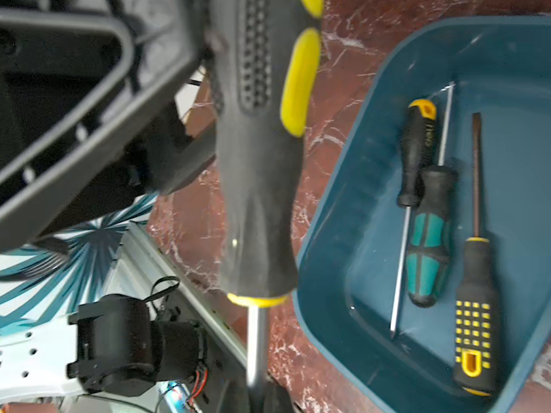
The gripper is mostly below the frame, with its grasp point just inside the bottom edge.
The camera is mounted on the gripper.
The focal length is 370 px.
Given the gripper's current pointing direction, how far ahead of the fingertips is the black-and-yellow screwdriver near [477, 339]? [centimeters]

About 11.1 cm.

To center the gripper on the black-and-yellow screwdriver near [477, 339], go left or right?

Going by the photo, right.

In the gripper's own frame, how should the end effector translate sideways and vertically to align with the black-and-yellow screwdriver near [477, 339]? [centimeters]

Shift 13.6 cm to the right and 9.5 cm down.

